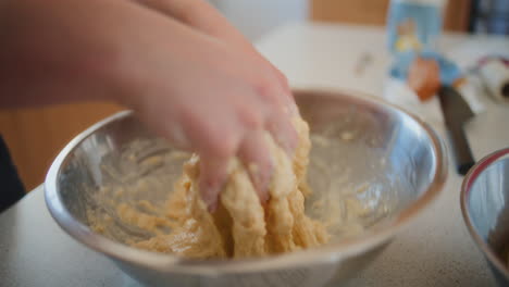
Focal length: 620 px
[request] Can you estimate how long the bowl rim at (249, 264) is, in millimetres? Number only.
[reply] 298
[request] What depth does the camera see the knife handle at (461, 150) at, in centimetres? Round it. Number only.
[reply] 78
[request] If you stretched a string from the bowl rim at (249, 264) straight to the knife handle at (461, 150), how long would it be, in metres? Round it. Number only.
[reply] 0.41
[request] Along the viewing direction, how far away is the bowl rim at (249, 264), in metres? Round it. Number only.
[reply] 0.48
